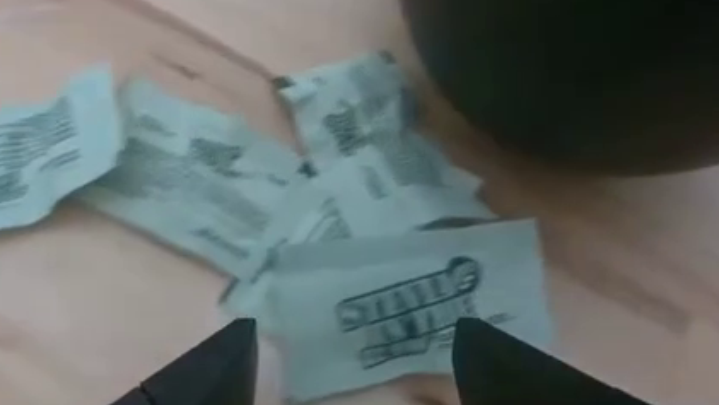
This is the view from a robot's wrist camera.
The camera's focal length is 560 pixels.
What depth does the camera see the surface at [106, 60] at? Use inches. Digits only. 5.6
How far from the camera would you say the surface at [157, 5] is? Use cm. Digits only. 15.3
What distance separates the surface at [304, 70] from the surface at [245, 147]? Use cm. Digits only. 2.9
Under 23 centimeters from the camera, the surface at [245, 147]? yes
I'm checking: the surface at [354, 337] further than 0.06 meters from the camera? yes
